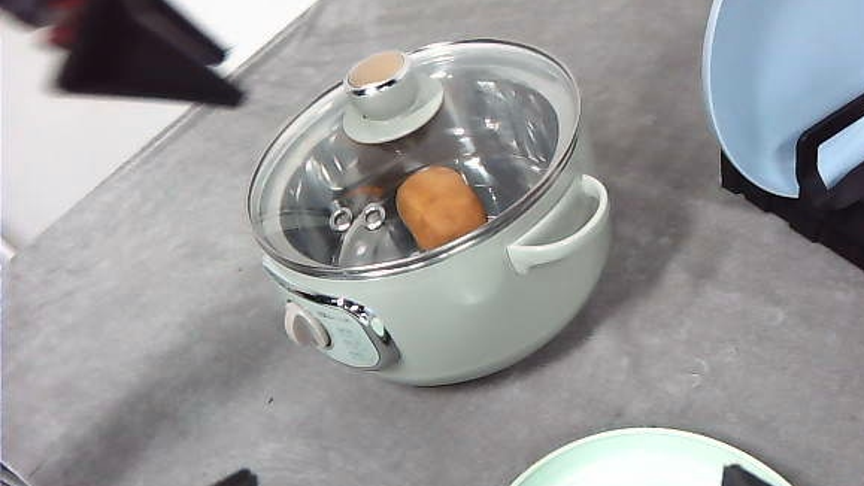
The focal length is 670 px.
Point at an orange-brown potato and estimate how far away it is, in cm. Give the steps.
Location: (439, 206)
Endpoints: (407, 224), (469, 186)
Size in pixels = √((469 - 407)² + (224 - 186)²) = 73 px
True size ≈ 5.4 cm
Distance = focal length × true size / size in pixels = 670 × 5.4 / 73 = 49.6 cm
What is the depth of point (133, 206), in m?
0.793
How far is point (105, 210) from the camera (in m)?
0.803
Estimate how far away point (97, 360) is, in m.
0.633
